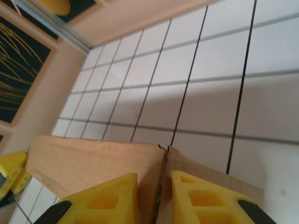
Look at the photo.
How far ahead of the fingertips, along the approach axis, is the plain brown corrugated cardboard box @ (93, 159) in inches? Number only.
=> 1.8
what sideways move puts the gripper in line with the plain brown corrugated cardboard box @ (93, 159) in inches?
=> left 1.8
